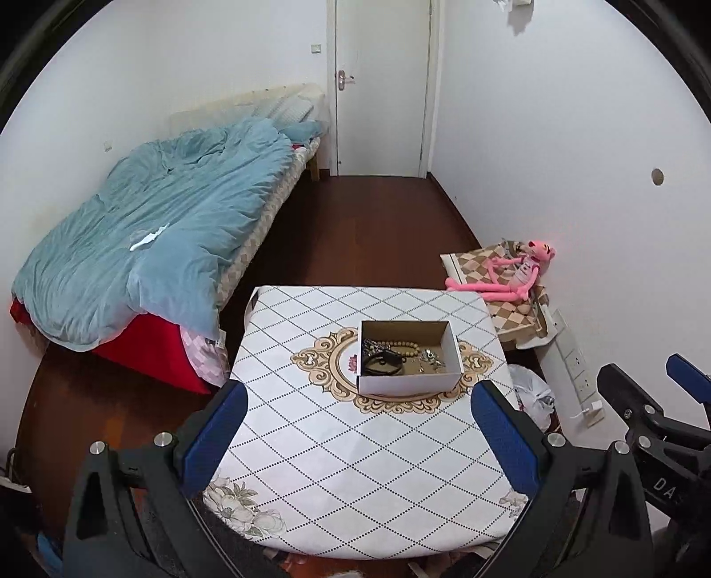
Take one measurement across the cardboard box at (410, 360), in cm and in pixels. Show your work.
True size ≈ 14.4 cm
Edge pixels: (410, 321), (410, 396)
Apparent size = 396 − 321 = 75 px
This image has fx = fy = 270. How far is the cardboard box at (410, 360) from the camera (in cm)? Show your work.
Distance from the camera = focal length × true size / apparent size = 270 × 14.4 / 75 = 51.8 cm
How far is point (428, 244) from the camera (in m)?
1.649
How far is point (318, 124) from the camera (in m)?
1.868
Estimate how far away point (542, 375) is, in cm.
87.9
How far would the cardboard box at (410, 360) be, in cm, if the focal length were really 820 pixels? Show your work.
Distance from the camera = focal length × true size / apparent size = 820 × 14.4 / 75 = 157.4 cm
